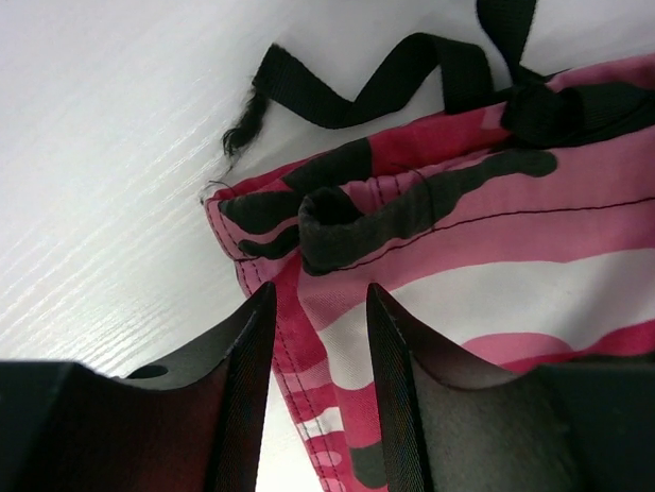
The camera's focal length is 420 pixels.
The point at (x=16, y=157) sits 15 cm from the camera.
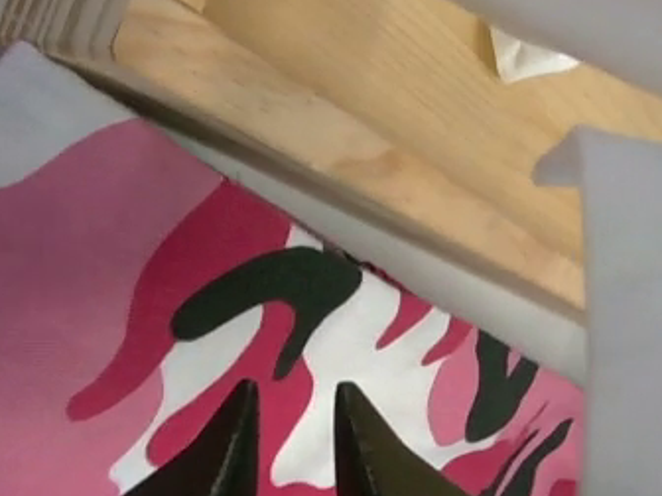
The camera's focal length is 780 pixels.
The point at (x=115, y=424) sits 19 cm from the camera.
